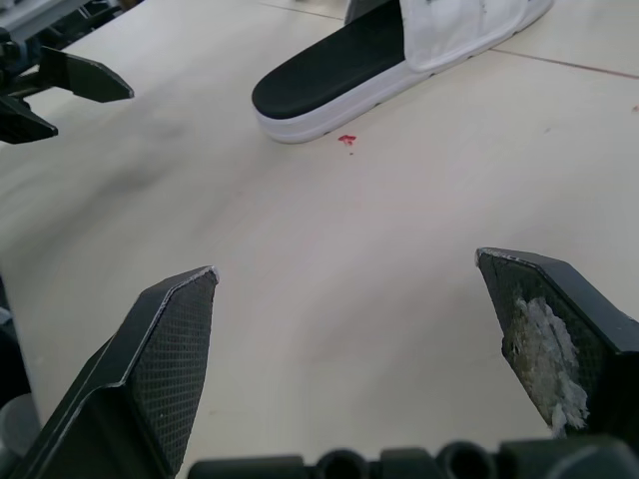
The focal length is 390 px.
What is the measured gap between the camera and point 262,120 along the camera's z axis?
0.850ft

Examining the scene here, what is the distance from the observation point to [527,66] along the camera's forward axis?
231 millimetres

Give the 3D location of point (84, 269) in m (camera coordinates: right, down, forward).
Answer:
(-0.152, 0.017, 0.247)

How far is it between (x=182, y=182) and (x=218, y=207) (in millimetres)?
47

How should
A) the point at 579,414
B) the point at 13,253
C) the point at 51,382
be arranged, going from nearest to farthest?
1. the point at 579,414
2. the point at 51,382
3. the point at 13,253

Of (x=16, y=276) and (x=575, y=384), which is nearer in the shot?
(x=575, y=384)

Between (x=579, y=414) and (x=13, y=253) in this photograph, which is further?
(x=13, y=253)

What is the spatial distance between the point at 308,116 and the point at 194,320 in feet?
0.615

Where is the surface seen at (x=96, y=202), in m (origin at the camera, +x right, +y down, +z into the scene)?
(-0.168, -0.031, 0.287)

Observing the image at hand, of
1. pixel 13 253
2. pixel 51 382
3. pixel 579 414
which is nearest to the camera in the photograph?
pixel 579 414

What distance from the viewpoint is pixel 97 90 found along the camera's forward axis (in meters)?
0.259

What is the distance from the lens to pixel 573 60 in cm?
22.2

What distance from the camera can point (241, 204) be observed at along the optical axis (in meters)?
0.235

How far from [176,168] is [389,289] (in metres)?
0.192

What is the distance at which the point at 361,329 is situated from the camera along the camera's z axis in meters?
0.158

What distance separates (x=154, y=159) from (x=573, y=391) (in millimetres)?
302

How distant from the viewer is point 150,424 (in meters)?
0.062

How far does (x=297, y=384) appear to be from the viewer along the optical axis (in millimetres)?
152

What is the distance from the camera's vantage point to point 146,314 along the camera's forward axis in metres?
0.070

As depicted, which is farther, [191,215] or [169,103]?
[169,103]

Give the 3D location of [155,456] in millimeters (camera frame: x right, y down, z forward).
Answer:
(-27, 35, 63)

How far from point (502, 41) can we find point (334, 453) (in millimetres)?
273

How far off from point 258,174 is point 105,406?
201mm
